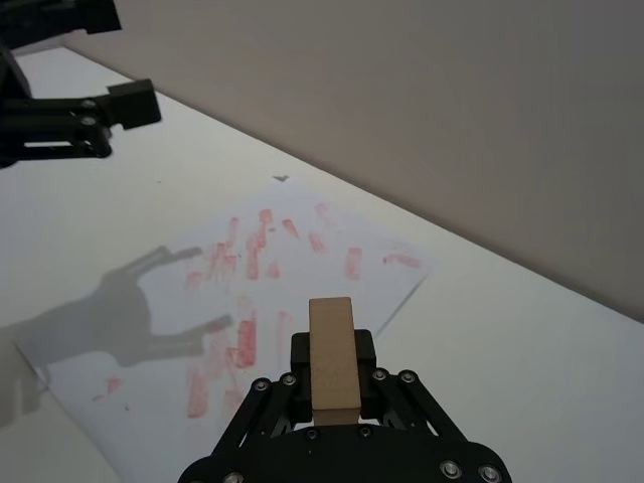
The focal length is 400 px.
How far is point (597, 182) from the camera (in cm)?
31.5
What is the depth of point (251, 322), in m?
0.322
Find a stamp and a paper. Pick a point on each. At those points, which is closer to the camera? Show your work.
Stamp: at (331, 354), depth ≈ 14.8 cm
Paper: at (386, 287), depth ≈ 35.5 cm
Compare the depths: 14.8 < 35.5
Closer to the camera: stamp
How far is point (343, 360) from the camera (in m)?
0.147
